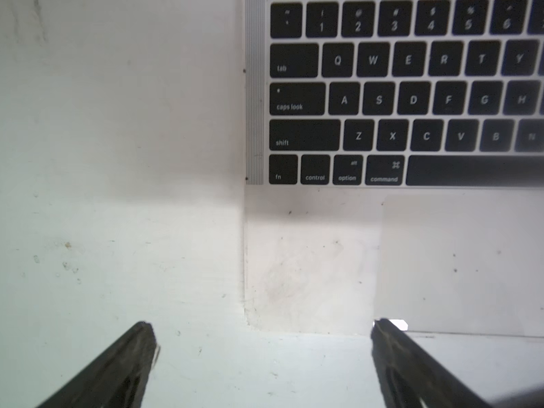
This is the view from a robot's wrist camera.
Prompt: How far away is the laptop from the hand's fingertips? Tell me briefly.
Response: approx 11.7 centimeters

